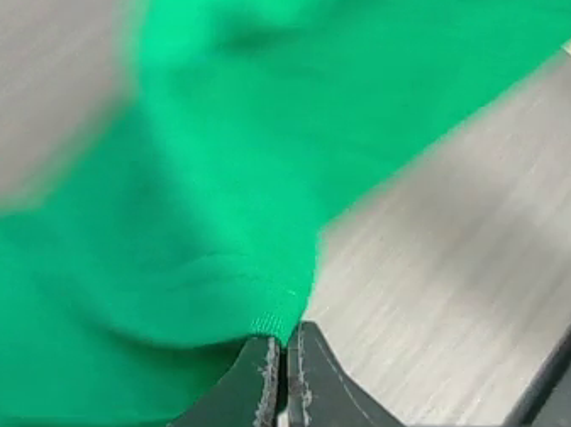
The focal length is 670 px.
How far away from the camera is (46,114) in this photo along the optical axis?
1.859 ft

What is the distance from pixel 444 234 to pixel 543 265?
9.9 centimetres

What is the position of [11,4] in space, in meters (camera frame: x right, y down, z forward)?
(-0.241, -0.183, 0.597)

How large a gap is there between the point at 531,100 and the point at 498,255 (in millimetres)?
173

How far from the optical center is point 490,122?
650 mm

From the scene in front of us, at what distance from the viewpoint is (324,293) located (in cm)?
56.0

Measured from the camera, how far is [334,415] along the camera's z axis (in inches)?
3.43

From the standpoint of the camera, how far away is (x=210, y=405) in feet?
0.301

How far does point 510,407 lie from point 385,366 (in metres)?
0.116

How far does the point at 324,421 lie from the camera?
0.085m

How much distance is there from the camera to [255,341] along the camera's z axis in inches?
4.91

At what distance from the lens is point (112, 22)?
608 millimetres

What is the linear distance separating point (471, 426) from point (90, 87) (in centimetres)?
43.4

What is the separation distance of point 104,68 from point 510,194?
38.9cm

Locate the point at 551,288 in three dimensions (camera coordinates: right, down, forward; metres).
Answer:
(0.245, 0.069, 0.602)

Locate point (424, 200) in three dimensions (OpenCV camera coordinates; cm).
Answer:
(12.7, -1.1, 60.8)

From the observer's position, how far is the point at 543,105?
2.195 feet

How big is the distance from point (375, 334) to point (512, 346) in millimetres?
127
